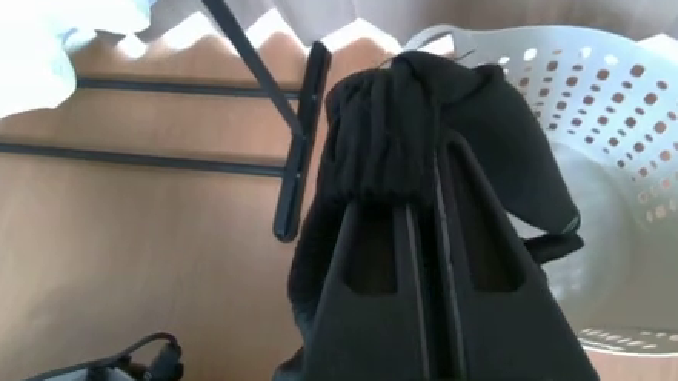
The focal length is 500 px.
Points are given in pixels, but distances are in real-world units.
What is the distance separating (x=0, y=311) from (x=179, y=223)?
36.6 centimetres

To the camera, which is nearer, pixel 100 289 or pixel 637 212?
pixel 637 212

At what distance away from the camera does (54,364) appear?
3.073 ft

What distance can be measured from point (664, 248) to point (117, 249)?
928 millimetres

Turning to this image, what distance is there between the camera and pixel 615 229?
2.558 ft

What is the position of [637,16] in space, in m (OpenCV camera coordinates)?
(0.515, -0.301, 0.805)

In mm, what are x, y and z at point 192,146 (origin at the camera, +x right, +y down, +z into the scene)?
(-290, -89, 1024)

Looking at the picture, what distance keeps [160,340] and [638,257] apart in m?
0.796

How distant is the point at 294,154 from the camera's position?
3.075ft

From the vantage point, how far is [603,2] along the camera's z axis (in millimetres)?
788

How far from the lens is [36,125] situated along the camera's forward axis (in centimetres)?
111.2

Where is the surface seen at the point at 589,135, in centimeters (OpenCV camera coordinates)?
(40.5, -8.8, 77.3)

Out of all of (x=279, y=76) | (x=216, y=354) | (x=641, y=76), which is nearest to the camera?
(x=641, y=76)

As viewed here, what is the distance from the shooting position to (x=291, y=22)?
3.139 feet

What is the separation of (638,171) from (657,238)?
0.105 m

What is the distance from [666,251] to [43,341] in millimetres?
1041

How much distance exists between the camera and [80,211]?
1.028 m

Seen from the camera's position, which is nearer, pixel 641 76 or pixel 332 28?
pixel 641 76

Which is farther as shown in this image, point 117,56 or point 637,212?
point 117,56

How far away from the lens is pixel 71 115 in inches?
43.53

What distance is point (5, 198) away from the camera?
1.071 m

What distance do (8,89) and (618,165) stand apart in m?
0.913

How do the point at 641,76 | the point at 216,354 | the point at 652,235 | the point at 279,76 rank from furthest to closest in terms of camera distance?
the point at 279,76, the point at 216,354, the point at 652,235, the point at 641,76
